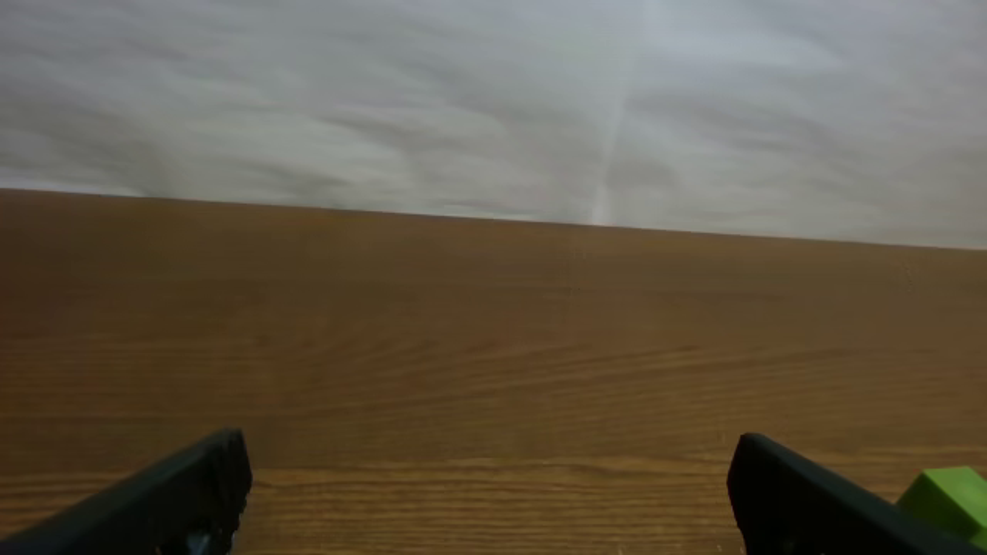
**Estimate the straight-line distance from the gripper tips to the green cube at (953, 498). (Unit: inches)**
9.2

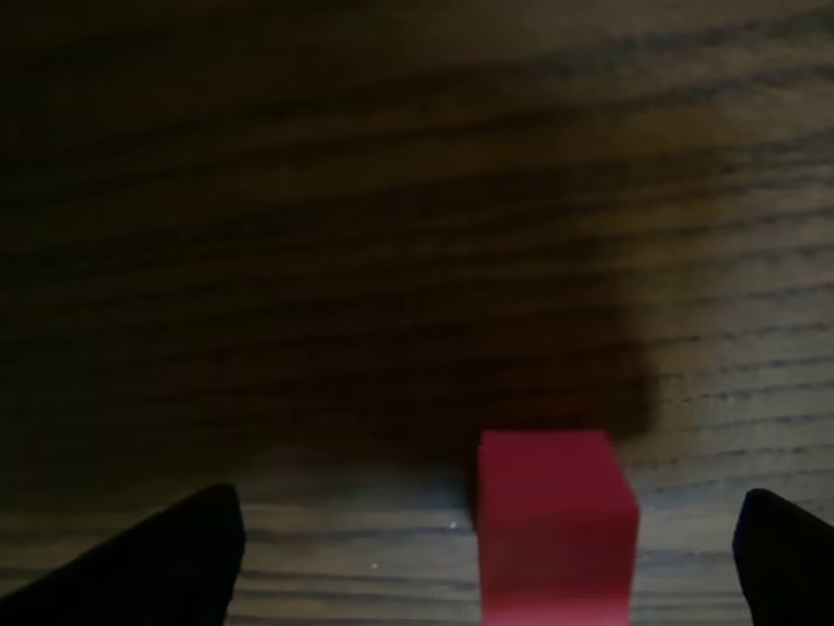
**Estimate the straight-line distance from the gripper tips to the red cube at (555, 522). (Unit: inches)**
0.5

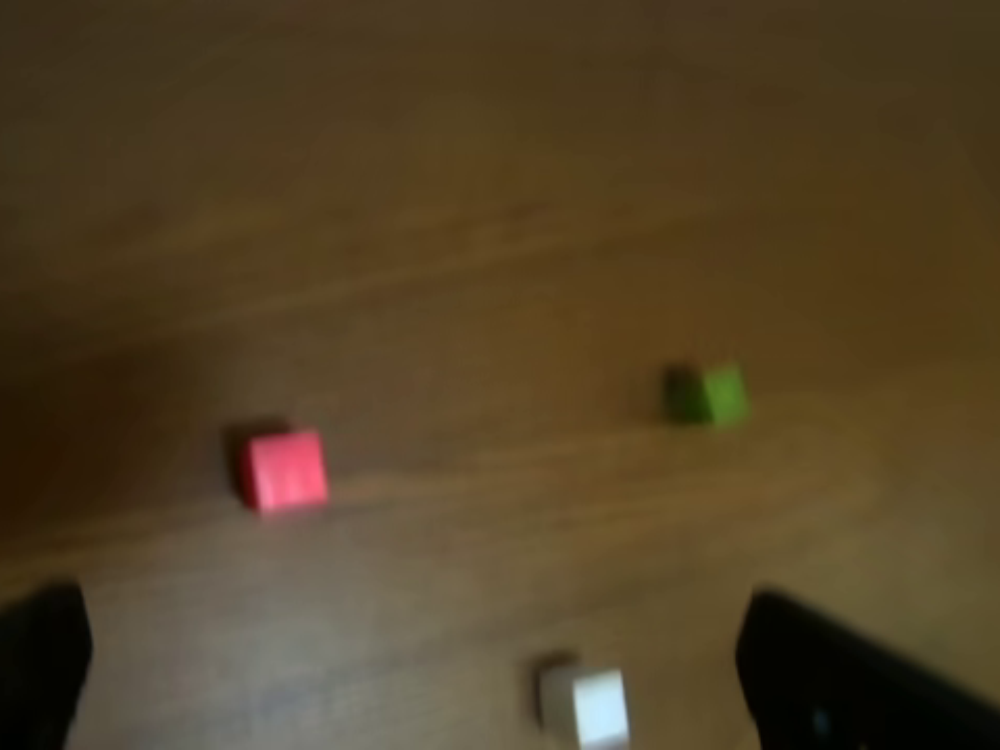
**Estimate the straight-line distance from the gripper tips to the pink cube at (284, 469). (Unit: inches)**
6.2

